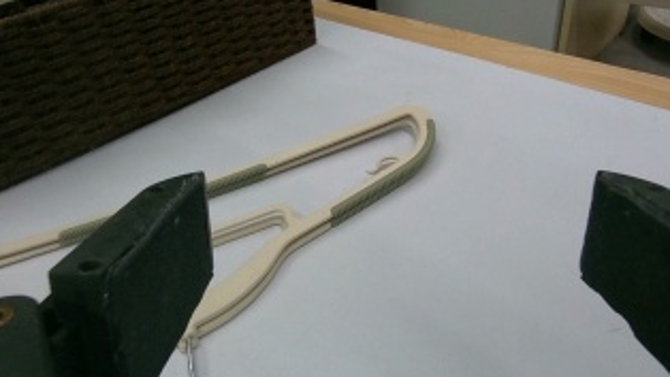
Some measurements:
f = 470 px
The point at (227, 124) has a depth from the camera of 16.8 in.
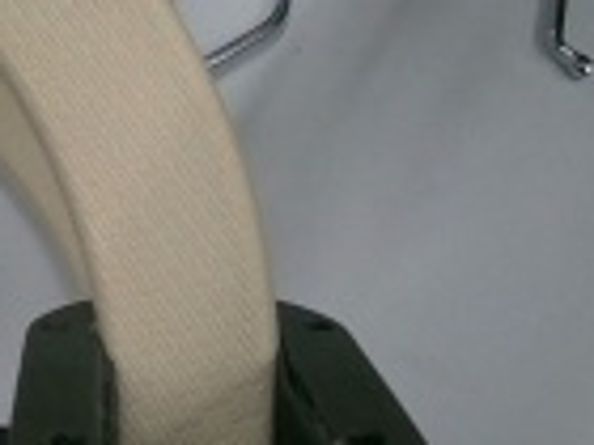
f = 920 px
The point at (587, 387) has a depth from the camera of 5.6 in.
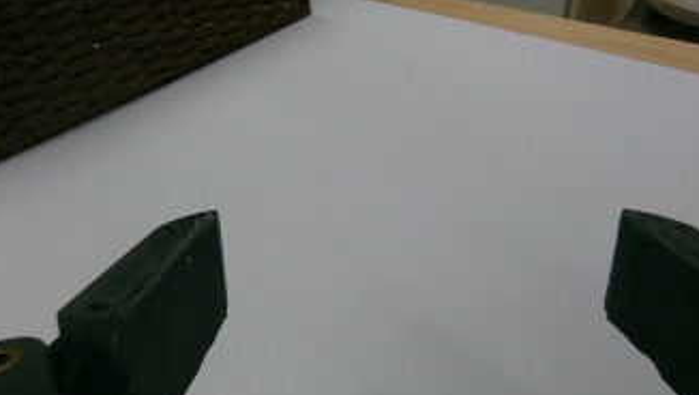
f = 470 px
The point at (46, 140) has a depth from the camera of 15.1 in.
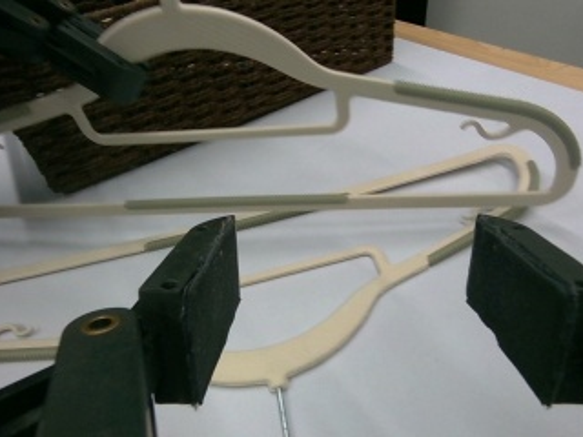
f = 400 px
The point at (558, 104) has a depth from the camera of 13.2 in.
